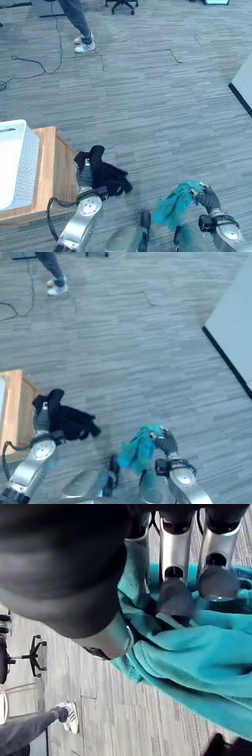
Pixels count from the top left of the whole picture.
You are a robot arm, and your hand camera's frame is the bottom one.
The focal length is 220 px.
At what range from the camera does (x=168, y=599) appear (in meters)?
0.116

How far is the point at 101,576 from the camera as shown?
0.068 meters

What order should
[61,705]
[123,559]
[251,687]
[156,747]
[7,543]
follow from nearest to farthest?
[7,543] < [123,559] < [251,687] < [156,747] < [61,705]

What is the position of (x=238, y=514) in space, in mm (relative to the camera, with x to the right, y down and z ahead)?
(48, -50, 91)

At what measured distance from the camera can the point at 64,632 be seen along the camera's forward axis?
8.6cm

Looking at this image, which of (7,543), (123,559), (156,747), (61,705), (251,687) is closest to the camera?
(7,543)

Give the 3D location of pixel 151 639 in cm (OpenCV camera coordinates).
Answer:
(1.3, 0.5, 11.0)

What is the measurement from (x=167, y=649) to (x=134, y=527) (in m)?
0.060

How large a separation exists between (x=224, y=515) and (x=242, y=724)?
101 millimetres

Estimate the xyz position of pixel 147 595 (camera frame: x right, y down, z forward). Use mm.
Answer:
(13, -21, 132)

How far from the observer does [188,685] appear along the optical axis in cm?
10.5

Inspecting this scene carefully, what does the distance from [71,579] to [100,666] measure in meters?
1.196

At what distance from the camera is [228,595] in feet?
0.375

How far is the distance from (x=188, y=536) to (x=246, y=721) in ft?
0.330

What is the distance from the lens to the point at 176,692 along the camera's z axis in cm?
11.2

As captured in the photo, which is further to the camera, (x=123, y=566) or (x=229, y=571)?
(x=229, y=571)

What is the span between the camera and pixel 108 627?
89 mm

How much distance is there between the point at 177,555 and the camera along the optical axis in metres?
0.120

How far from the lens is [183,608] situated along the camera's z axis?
11.3 centimetres

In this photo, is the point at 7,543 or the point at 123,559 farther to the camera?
the point at 123,559

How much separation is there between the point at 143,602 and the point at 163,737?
34.84 inches

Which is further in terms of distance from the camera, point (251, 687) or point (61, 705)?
point (61, 705)

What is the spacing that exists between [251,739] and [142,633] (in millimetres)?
77
